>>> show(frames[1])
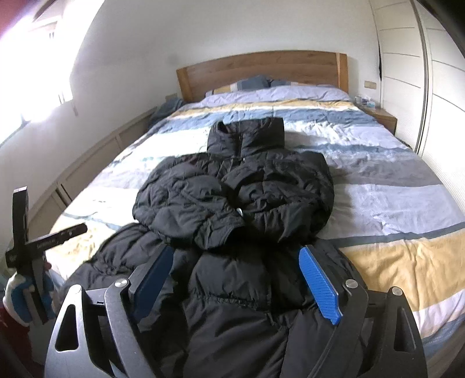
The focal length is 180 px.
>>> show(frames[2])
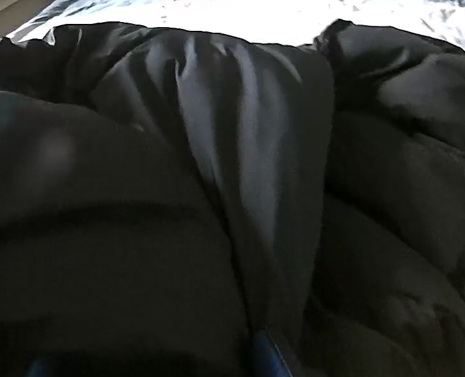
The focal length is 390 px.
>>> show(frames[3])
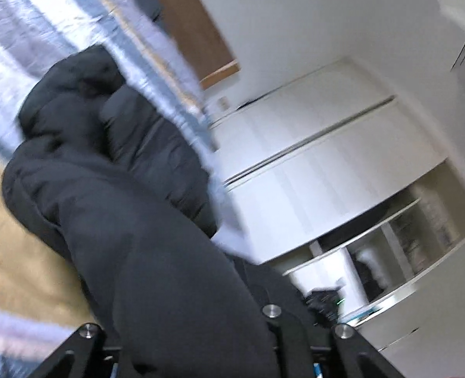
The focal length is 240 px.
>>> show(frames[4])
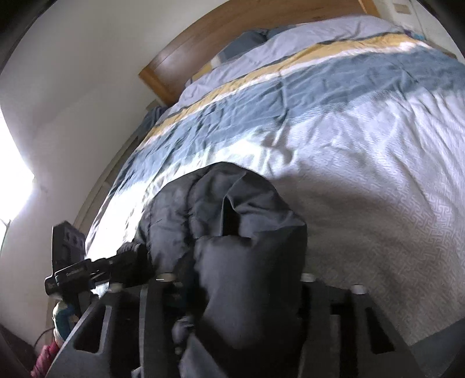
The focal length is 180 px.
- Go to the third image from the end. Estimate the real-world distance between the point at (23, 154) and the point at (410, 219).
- 15.9 cm
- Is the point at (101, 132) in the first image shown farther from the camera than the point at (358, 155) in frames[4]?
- Yes
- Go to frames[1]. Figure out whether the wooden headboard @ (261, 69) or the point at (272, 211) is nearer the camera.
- The point at (272, 211)
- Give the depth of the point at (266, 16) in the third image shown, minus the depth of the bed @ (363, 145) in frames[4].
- 147.8 cm
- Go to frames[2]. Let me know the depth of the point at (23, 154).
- 9.8 cm
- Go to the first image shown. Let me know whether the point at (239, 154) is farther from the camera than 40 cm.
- Yes
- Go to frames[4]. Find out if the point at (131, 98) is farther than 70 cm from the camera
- Yes
